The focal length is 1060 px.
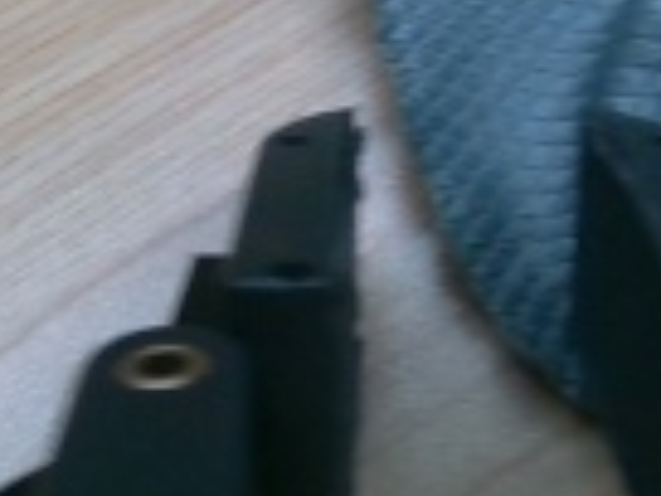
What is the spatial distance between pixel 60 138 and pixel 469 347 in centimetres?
5.4

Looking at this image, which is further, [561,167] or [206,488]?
[561,167]

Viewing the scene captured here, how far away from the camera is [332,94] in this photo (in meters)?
0.124

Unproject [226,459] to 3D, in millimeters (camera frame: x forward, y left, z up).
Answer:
(63, 6, -12)

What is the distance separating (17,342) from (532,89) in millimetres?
60

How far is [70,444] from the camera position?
0.064m

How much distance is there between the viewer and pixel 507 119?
9.9cm

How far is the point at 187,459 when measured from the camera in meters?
0.063

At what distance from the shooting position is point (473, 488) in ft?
0.345

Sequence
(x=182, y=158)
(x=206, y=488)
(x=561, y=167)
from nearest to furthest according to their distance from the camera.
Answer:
(x=206, y=488) → (x=561, y=167) → (x=182, y=158)

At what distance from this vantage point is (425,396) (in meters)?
0.109

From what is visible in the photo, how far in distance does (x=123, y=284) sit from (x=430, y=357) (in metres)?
0.034

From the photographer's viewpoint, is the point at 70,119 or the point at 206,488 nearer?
the point at 206,488

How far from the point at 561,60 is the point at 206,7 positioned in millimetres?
50

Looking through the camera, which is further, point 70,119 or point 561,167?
point 70,119

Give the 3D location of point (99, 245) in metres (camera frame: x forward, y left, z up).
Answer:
(0.118, 0.025, 0.000)

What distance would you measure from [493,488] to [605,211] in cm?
3.4

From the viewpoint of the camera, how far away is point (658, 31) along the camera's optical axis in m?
0.098

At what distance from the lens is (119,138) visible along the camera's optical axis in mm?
124

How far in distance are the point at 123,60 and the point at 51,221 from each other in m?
0.022

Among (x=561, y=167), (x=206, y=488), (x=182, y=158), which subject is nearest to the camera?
(x=206, y=488)

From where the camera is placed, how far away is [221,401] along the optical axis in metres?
0.068

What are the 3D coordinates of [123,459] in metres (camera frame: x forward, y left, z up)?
(0.063, 0.012, -0.012)
